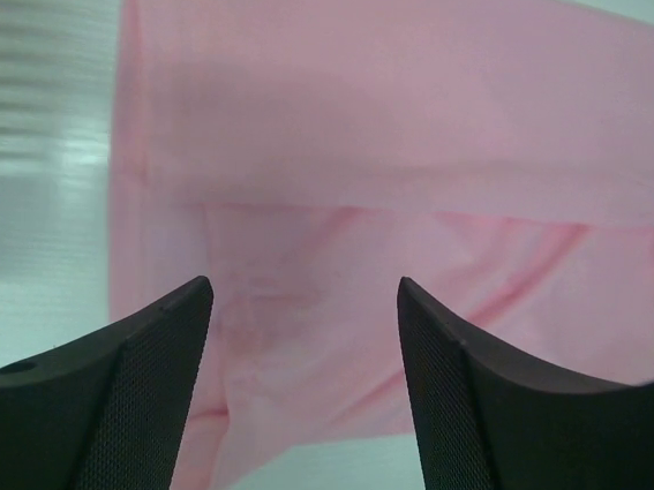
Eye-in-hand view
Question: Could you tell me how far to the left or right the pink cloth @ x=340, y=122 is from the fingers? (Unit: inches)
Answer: 0.7 in right, roughly.

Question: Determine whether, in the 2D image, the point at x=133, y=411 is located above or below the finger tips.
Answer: The point at x=133, y=411 appears below the finger tips in the 2D image.

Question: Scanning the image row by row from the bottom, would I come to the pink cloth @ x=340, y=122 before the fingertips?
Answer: No.

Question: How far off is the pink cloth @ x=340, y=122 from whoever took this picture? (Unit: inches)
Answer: Approximately 9.8 in.

